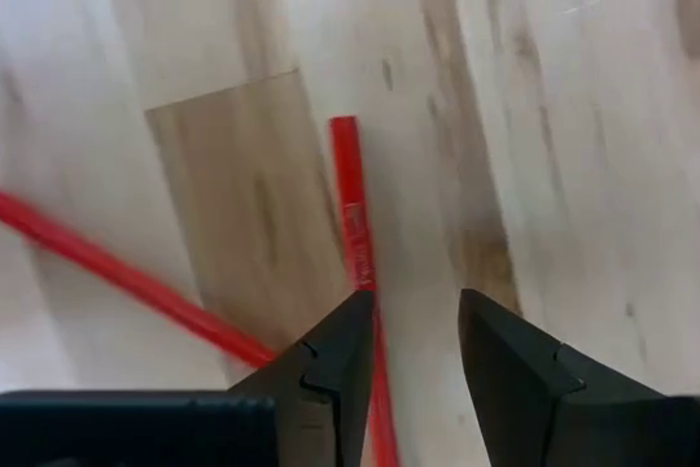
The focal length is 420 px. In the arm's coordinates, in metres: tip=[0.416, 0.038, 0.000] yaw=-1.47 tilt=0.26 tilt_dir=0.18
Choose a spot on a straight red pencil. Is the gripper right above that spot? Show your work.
Straight red pencil: at (362, 265)
Where the gripper would land: (421, 301)
Offset right in the picture ≈ -0.017 m
Offset up in the picture ≈ 0.011 m
Picture right, in the arm's axes = (cos(yaw), sin(yaw)) = (cos(-1.47), sin(-1.47)) = (0.101, -0.995)
Picture up, in the arm's axes = (-sin(yaw), cos(yaw)) = (0.995, 0.101)
Move = offset right · picture right + offset up · picture up = -0.017 · (0.101, -0.995) + 0.011 · (0.995, 0.101) = (0.009, 0.018) m
New position = tip + move = (0.416, 0.038) + (0.009, 0.018) = (0.425, 0.056) m
Length of the move = √(0.009² + 0.018²) = 0.02012 m
Lined up (within 0.02 m)? 0.02012 ≥ 0.02, so no
